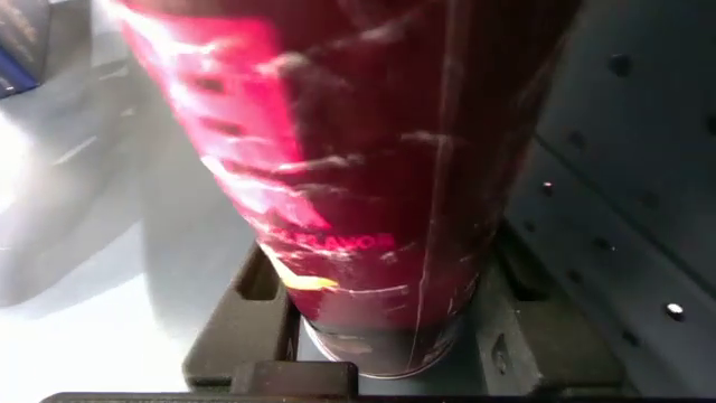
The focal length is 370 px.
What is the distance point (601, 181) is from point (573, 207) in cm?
1.8

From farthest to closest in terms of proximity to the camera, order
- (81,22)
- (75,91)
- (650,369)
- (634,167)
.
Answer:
(81,22), (75,91), (650,369), (634,167)

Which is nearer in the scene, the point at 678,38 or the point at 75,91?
the point at 678,38

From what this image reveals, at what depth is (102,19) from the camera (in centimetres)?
33.9

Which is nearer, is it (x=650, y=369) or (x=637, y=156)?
(x=637, y=156)

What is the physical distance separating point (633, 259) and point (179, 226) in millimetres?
199

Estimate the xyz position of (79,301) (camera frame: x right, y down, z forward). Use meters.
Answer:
(-0.134, 0.049, 0.175)

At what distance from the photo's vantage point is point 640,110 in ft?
0.30

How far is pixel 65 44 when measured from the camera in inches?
12.54

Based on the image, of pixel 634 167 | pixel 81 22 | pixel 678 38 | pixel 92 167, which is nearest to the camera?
pixel 678 38

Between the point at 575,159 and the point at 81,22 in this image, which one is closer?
the point at 575,159

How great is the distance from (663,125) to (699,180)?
0.049ft

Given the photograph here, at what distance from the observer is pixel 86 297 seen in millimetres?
176

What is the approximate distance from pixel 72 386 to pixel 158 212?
8.8cm

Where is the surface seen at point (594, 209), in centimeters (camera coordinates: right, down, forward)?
(7.8, 0.3, 11.8)

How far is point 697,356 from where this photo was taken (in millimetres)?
103

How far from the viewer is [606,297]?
0.13m

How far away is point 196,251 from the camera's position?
0.19 meters

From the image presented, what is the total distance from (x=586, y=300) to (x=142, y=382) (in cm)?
18.1

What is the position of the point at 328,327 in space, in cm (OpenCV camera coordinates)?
(-0.7, 3.2, 9.1)

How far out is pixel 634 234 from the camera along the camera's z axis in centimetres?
10.7

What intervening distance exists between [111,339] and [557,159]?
0.655ft

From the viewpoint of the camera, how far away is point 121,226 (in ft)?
0.65
